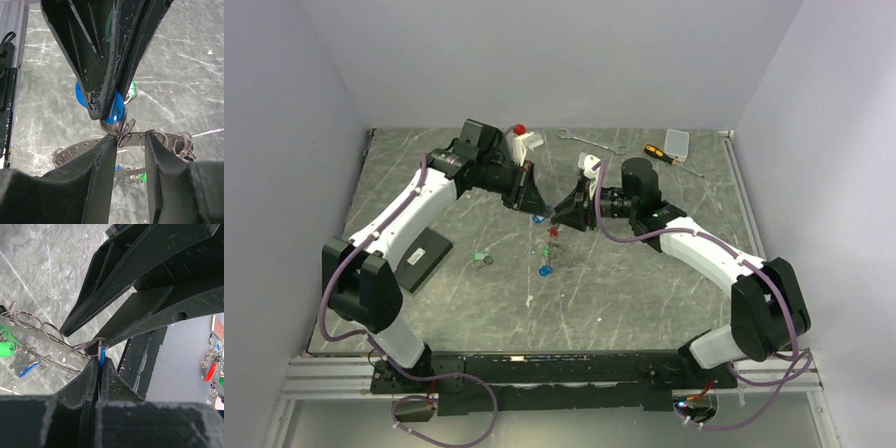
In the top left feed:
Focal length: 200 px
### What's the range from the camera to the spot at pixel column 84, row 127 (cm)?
I'd estimate 39.9 cm.

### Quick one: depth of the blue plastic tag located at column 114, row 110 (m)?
0.130 m or so.

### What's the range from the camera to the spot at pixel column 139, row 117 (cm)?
Maybe 38.5 cm.

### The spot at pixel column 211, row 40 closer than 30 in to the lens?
Yes

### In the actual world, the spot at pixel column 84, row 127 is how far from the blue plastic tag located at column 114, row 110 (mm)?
Approximately 276 mm.

